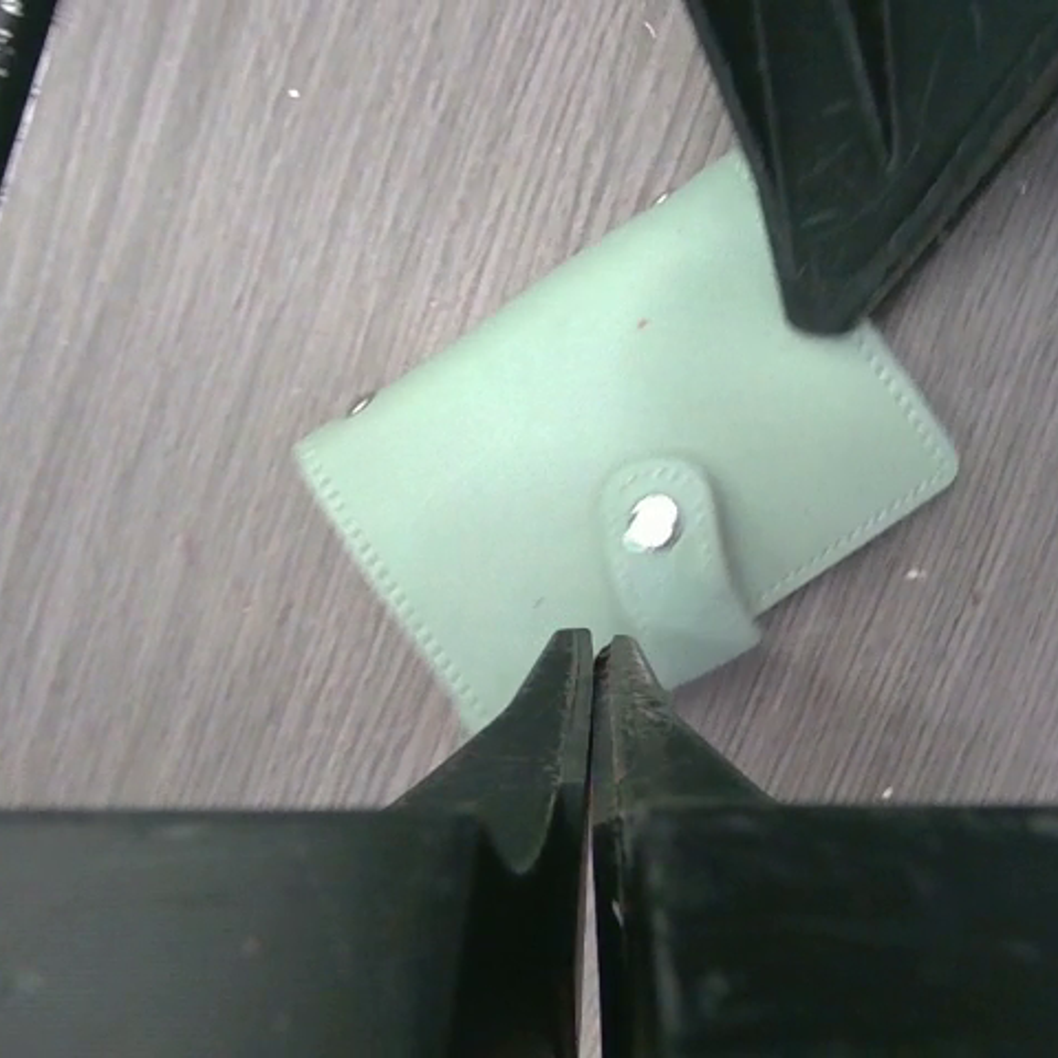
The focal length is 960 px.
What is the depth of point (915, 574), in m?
0.19
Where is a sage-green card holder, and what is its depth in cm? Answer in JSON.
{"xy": [622, 468], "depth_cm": 19.4}
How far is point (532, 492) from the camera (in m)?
0.20
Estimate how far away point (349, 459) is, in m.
0.20
